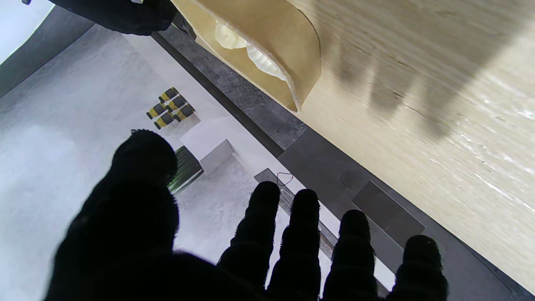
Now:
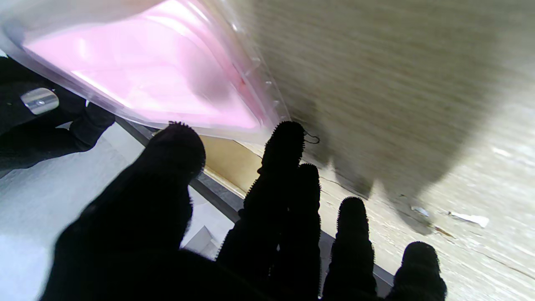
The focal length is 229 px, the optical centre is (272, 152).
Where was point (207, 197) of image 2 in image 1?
[231, 113]
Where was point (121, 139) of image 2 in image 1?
[143, 42]
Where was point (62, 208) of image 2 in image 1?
[87, 109]
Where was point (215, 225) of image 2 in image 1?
[239, 143]
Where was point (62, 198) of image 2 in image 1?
[86, 99]
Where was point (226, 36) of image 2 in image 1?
out of view
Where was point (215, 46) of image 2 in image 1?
out of view
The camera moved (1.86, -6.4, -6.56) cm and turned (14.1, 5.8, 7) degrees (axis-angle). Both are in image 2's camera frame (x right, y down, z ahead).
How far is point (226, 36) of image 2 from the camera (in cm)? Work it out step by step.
In image 1: out of view, so can't triangulate
Depth ≈ 9.2 cm
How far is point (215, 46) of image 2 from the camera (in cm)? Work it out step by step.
In image 1: out of view, so can't triangulate
Depth ≈ 10.0 cm
